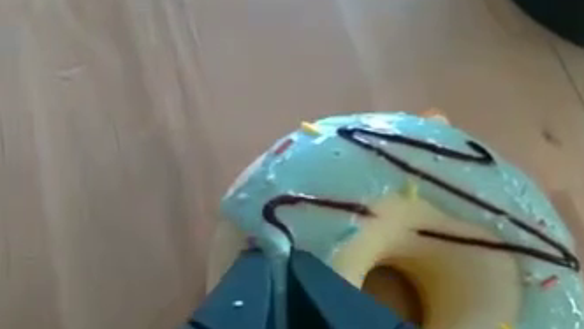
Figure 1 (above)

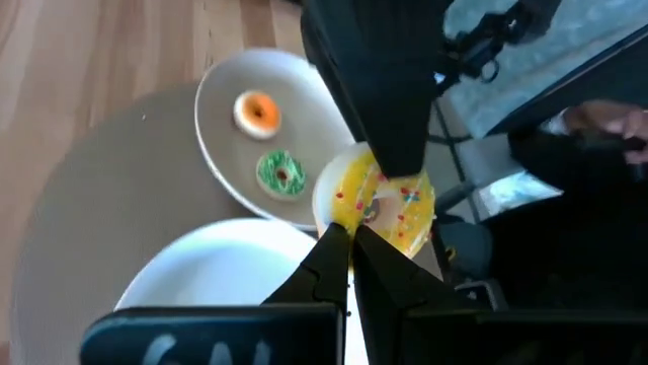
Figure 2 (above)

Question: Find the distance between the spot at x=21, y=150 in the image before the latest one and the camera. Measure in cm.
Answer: 12.1

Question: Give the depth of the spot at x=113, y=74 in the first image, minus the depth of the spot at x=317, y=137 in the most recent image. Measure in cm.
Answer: -23.5

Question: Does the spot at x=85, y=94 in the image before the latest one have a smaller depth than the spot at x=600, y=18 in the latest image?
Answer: yes

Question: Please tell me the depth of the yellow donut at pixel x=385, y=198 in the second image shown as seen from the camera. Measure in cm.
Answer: 11.3

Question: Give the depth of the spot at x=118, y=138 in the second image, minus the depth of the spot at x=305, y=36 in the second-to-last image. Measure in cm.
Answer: 10.1

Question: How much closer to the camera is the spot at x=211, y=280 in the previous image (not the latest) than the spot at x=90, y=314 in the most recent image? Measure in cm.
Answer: 9.2

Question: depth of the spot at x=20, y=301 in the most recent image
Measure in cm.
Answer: 19.2

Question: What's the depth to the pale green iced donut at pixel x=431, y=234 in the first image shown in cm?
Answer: 11.3

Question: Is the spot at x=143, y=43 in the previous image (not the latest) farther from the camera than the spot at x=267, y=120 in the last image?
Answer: no

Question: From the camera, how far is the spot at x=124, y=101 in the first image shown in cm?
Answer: 13.4

